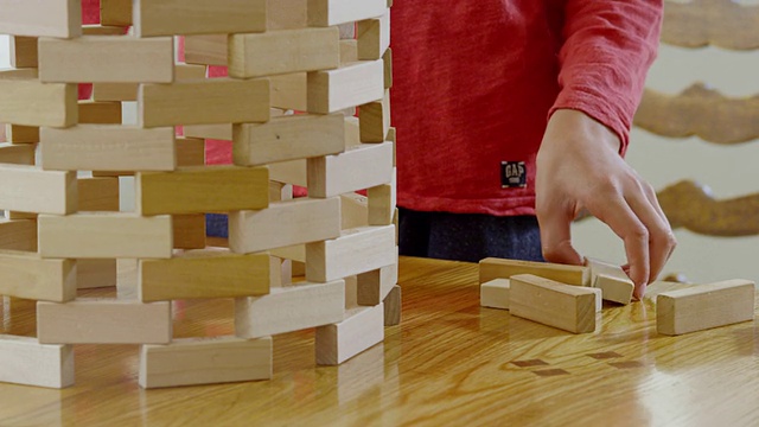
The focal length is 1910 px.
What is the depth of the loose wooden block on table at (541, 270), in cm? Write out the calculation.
Opposite edges: (479, 270), (590, 272)
True span ≈ 8.0 cm
Span in pixels = sqrt((590 - 479)^2 + (272 - 270)^2) = 111 px
Depth = focal length * true span / span in pixels = 1910 * 8.0 / 111 = 137.7 cm
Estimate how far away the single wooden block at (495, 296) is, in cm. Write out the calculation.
Opposite edges: (497, 278), (497, 308)
True span ≈ 2.1 cm
Span in pixels = 308 - 278 = 30 px
Depth = focal length * true span / span in pixels = 1910 * 2.1 / 30 = 133.7 cm
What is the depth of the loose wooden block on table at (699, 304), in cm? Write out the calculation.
Opposite edges: (655, 316), (755, 297)
True span ≈ 6.9 cm
Span in pixels = sqrt((755 - 655)^2 + (316 - 297)^2) = 102 px
Depth = focal length * true span / span in pixels = 1910 * 6.9 / 102 = 129.2 cm
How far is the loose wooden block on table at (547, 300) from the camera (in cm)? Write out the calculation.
Opposite edges: (509, 293), (597, 315)
True span ≈ 6.1 cm
Span in pixels = sqrt((597 - 509)^2 + (315 - 293)^2) = 91 px
Depth = focal length * true span / span in pixels = 1910 * 6.1 / 91 = 128.0 cm
